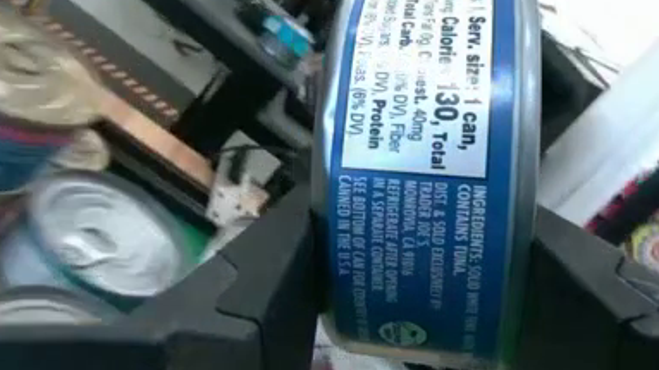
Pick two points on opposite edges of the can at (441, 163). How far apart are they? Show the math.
Actual span ≈ 3.3 cm
Opposite edges: (316, 157), (537, 168)
Apparent span = √((537 − 316)² + (168 − 157)²) = 221 px
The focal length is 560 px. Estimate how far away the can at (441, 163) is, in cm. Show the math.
Distance from the camera = focal length × actual span ÷ apparent span = 560 × 3.3 ÷ 221 = 8.4 cm
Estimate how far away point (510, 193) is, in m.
0.080
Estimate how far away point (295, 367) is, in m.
0.075
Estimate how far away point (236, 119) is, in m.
1.003
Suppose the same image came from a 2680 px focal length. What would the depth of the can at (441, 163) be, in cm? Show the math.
Distance from the camera = focal length × actual span ÷ apparent span = 2680 × 3.3 ÷ 221 = 40.0 cm
